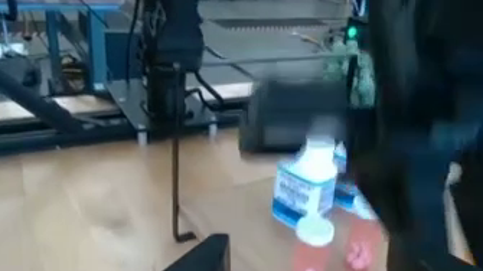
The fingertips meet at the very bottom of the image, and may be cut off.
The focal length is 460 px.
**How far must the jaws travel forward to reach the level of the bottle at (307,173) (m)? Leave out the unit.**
0.281

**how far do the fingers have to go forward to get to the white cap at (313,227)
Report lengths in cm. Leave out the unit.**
20.1

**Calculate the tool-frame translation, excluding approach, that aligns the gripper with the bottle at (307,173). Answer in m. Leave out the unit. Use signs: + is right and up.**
[0.016, -0.083]

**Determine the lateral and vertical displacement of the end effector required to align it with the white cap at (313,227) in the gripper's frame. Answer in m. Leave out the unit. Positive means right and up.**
[0.015, -0.094]

